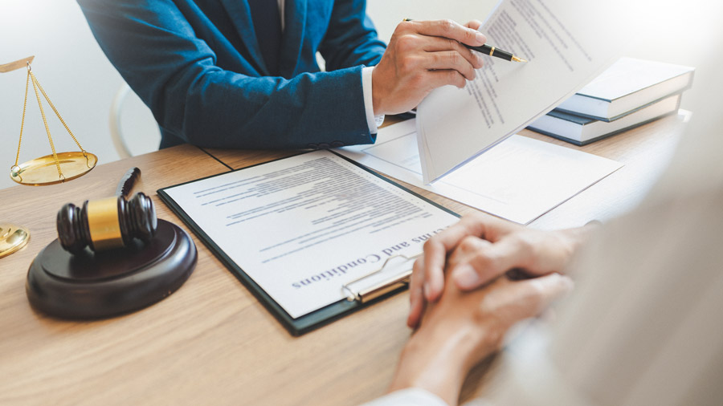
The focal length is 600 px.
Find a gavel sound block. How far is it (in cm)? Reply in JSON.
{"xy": [109, 261], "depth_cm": 51.1}
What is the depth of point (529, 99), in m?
0.632
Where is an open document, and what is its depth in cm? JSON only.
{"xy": [305, 228], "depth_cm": 59.7}
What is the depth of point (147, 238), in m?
0.530
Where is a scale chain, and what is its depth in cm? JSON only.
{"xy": [46, 123], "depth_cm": 64.8}
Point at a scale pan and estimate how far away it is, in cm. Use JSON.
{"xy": [50, 169], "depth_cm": 62.8}
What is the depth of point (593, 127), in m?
0.788
